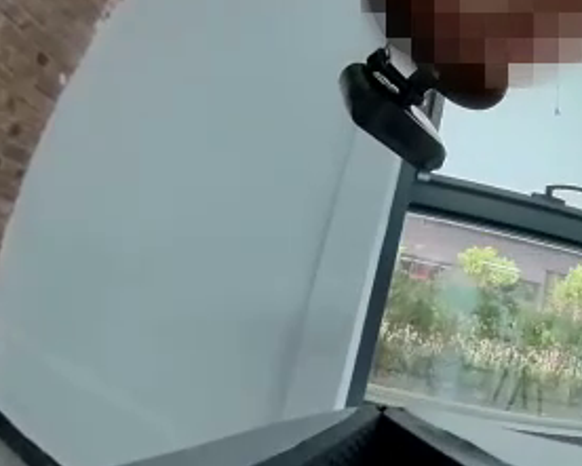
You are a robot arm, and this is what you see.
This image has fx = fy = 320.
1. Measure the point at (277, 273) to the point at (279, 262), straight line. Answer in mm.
21 millimetres
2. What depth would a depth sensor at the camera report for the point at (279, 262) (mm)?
616 millimetres
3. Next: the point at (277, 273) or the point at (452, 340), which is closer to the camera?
the point at (277, 273)
